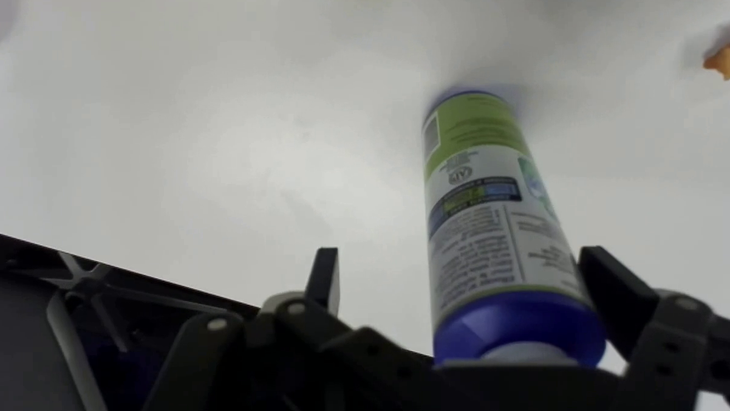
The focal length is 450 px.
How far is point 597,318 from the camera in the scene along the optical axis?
0.394ft

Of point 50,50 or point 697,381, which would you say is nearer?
point 697,381

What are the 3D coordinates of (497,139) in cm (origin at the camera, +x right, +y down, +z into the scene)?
(5.6, -2.8, 18.6)

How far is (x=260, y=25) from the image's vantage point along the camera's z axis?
218 mm

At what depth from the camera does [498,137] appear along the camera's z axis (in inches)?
7.36

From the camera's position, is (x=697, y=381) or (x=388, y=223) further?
(x=388, y=223)

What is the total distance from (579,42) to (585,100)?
0.029 metres

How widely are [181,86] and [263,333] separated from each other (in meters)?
0.173

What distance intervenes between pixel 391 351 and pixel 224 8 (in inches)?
7.49

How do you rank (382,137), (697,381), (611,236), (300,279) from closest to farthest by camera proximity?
(697,381) < (382,137) < (611,236) < (300,279)

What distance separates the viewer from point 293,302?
0.385ft

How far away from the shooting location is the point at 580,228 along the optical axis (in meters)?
0.263

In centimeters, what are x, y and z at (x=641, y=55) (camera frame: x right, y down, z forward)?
(13.2, -7.2, 21.0)

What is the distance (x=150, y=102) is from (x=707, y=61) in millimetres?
279

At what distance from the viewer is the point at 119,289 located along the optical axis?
1.121m

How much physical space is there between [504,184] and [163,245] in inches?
9.06

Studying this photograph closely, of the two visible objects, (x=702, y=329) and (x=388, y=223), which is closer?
(x=702, y=329)

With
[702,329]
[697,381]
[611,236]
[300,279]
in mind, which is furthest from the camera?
[300,279]

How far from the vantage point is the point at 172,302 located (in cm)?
114.9

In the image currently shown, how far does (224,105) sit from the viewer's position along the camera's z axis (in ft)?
0.793

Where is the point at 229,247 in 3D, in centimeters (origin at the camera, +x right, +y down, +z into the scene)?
(-8.8, 2.7, 29.2)

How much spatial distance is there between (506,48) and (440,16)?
0.036 meters

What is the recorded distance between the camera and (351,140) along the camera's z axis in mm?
246
